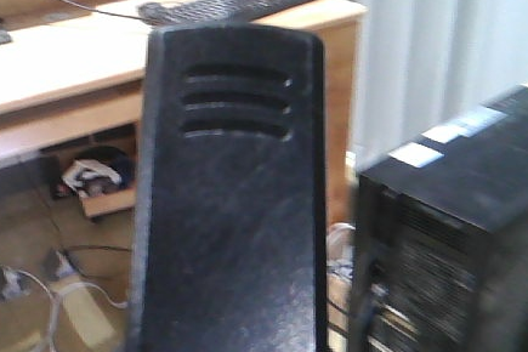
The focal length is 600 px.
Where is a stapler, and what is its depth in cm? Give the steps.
Pixel: (228, 206)
Edge pixels: (132, 286), (324, 284)
Span in the image = sqrt((324 - 132)^2 + (286 - 284)^2) = 192 px
Real span ≈ 3.2 cm
Depth = focal length * real span / span in the image = 600 * 3.2 / 192 = 10.0 cm
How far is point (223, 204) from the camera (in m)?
0.11
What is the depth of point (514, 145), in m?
1.10
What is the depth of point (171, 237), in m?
0.10
